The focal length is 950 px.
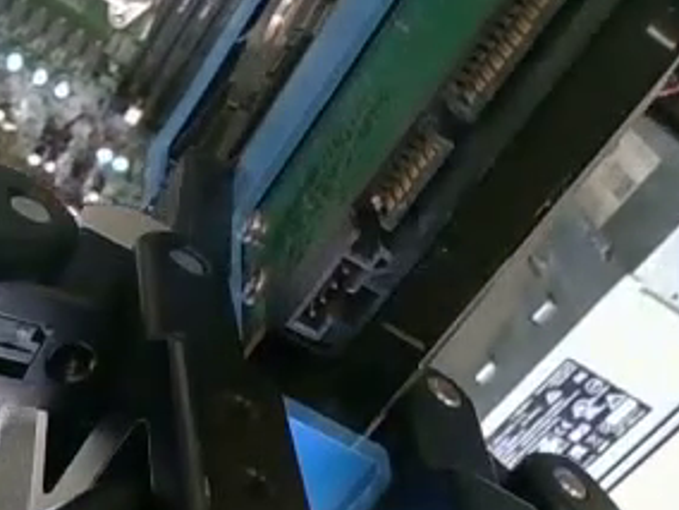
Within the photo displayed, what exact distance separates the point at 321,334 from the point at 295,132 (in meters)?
0.036

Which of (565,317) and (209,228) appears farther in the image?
(565,317)

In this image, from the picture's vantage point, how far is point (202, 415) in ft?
0.286

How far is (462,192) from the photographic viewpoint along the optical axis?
0.113m

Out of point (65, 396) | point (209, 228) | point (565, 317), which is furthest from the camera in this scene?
point (565, 317)

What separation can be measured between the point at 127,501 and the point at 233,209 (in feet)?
0.211

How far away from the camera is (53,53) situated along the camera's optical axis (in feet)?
1.534

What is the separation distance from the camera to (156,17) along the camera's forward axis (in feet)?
1.524

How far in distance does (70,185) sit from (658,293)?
0.974 ft

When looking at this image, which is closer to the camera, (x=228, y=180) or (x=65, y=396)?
(x=65, y=396)

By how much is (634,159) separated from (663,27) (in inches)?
13.09

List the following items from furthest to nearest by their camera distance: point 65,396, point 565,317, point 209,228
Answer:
point 565,317 → point 209,228 → point 65,396

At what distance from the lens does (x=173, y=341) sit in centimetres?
9.7

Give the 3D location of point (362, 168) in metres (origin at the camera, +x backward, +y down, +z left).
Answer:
(-0.119, -0.011, -0.003)

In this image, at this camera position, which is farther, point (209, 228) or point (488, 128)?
point (209, 228)

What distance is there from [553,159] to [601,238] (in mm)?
318

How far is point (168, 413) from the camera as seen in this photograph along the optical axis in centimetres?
8.9

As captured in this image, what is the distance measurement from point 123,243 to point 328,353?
0.030m

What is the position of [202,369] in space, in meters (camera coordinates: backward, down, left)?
(-0.094, 0.011, 0.014)

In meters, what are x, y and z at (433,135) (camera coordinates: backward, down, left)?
(-0.112, -0.014, -0.011)

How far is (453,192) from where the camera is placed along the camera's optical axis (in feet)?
0.373

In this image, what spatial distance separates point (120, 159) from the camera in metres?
0.497

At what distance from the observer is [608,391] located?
41.6cm
